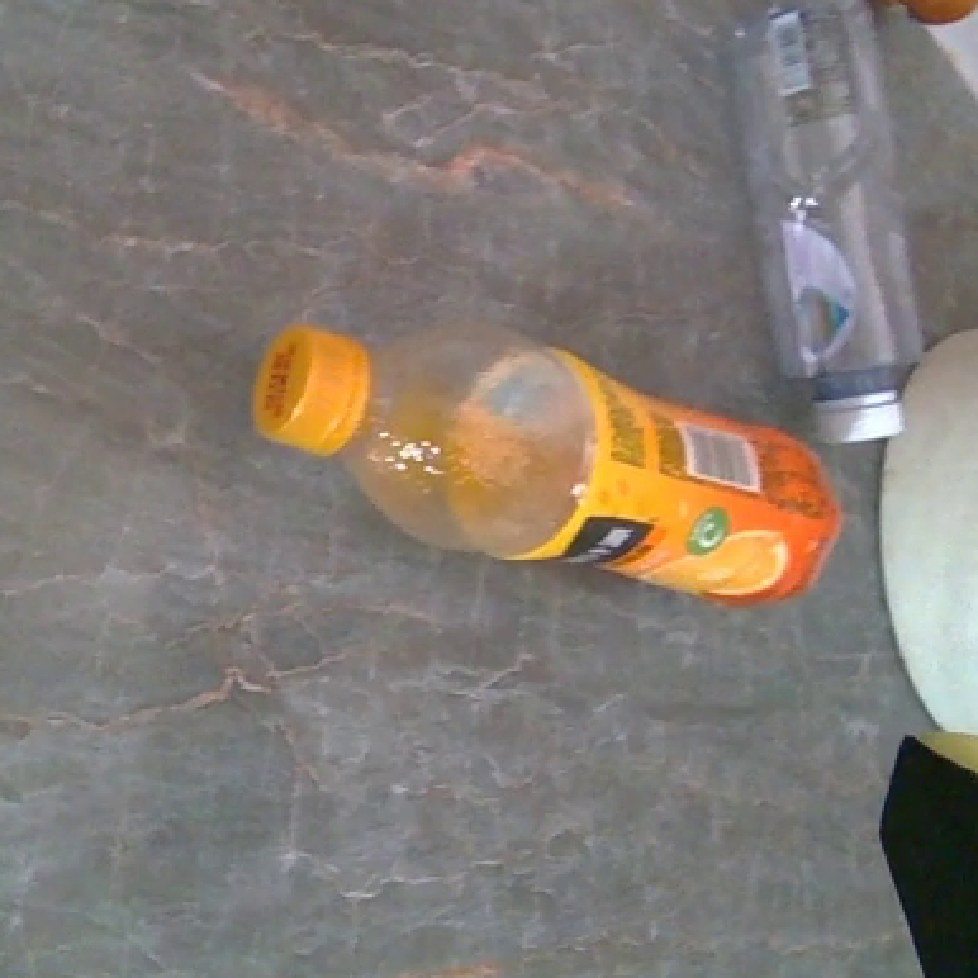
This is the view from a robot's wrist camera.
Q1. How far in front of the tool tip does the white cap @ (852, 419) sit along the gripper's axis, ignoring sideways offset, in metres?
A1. Approximately 0.297 m.

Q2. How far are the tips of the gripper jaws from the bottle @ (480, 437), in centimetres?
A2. Approximately 16.8 cm.

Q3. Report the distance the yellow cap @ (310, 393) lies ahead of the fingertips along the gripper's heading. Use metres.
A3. Approximately 0.148 m.

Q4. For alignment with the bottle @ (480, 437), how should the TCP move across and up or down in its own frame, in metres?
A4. Right 0.022 m and down 0.044 m.

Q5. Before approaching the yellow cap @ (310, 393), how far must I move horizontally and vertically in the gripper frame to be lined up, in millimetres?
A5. Left 20 mm and down 26 mm.

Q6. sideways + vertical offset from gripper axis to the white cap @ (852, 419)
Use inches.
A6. Right 7.3 in and down 4.1 in.

